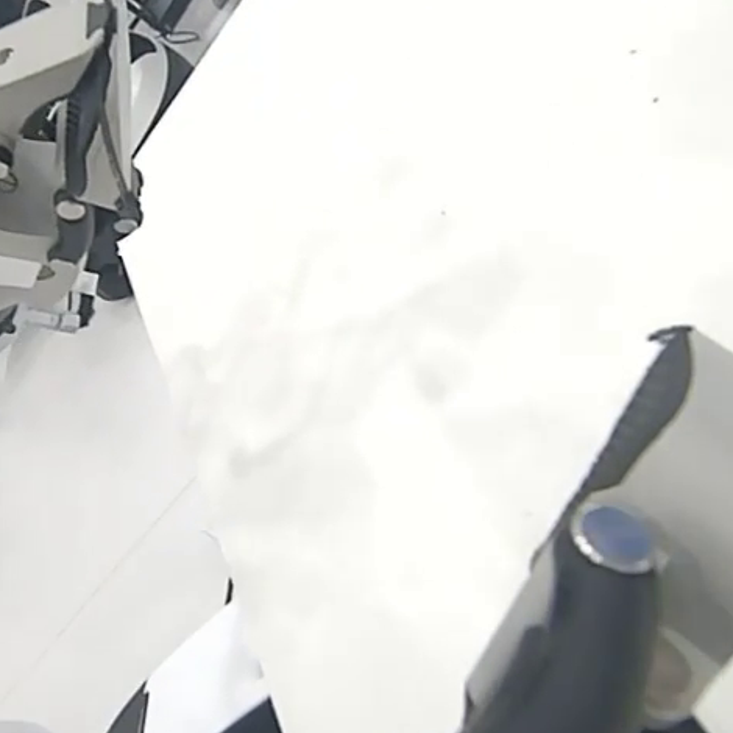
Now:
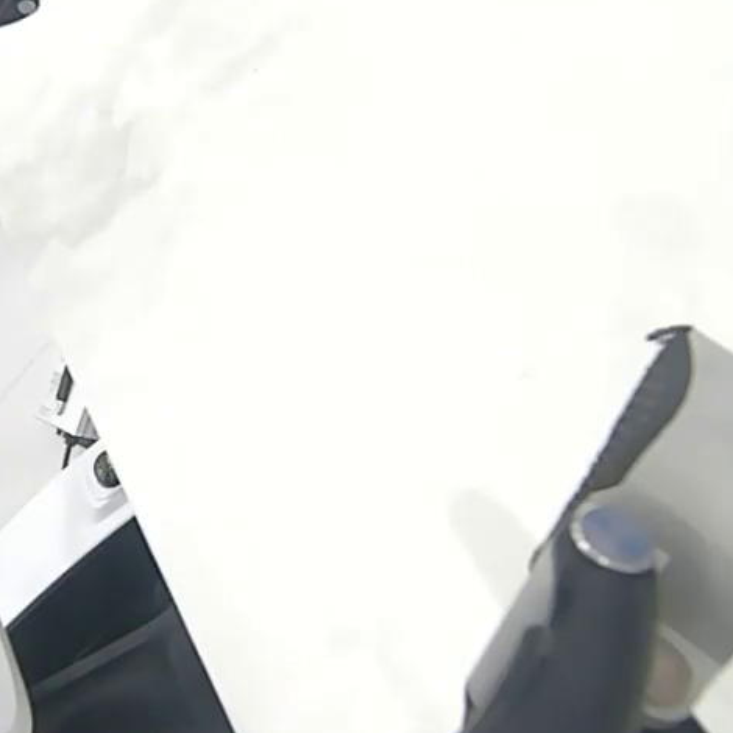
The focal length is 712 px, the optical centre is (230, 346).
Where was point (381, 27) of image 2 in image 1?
[591, 162]
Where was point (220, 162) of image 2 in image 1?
[390, 322]
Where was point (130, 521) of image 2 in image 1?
hidden
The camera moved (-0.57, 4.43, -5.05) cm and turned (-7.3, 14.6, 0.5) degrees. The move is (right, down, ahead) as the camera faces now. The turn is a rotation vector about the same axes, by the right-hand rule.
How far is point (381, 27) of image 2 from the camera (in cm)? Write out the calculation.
Match in image 1: (591, 162)
Lens distortion: small
Without the rotation = (591, 162) rotated by (7.3, -14.6, -0.5) degrees = (393, 80)
Parallax in y = 80 - 27 = 53 px
Pixels from centre = 80 - 346 = -266 px
Depth = (focal length × move down - pixels from centre × move ahead) / parallax = (712 × 4.43 - (-266) × (-5.05)) / 53 = (3154.16 - 1343.3) / 53 = 1810.86 / 53 = 34.2 cm
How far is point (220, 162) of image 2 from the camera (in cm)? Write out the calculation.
Match in image 1: (390, 322)
Lens distortion: small
Without the rotation = (390, 322) rotated by (7.3, -14.6, -0.5) degrees = (206, 231)
Parallax in y = 231 - 162 = 69 px
Pixels from centre = 231 - 346 = -115 px
Depth = (focal length × move down - pixels from centre × move ahead) / parallax = (712 × 4.43 - (-115) × (-5.05)) / 69 = (3154.16 - 580.75) / 69 = 2573.41 / 69 = 37.3 cm
